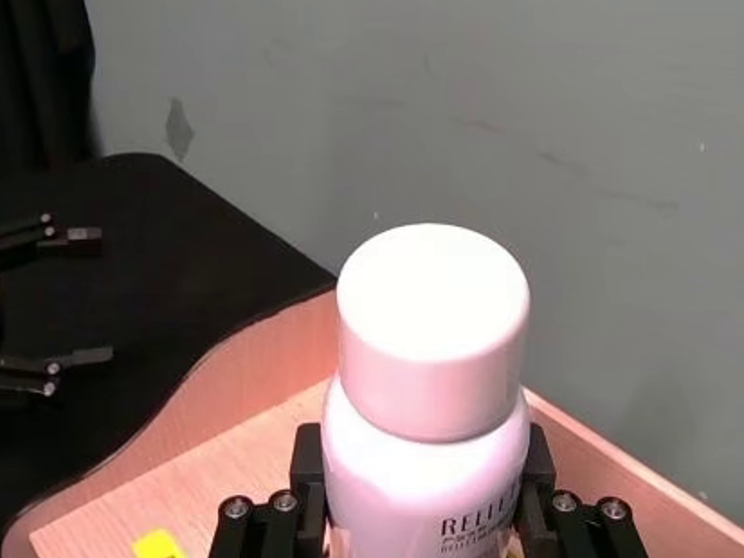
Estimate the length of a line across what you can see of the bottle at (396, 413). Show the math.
Actual span ≈ 3.9 cm
Edges: (325, 413), (528, 413)
Span in the image = 528 − 325 = 203 px
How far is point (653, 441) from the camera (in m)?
0.41
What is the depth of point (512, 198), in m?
0.44
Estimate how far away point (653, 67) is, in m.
0.35
